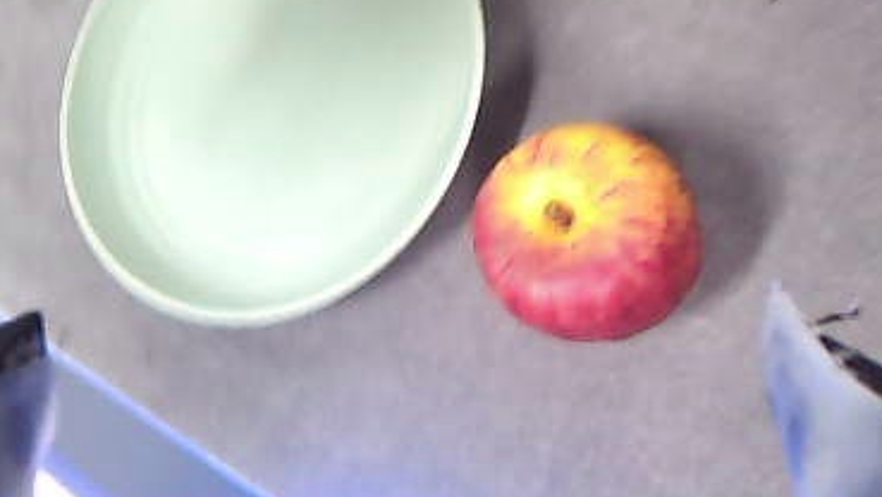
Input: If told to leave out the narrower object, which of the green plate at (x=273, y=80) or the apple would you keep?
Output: the green plate
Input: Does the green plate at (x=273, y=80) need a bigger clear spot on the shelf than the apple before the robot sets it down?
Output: yes
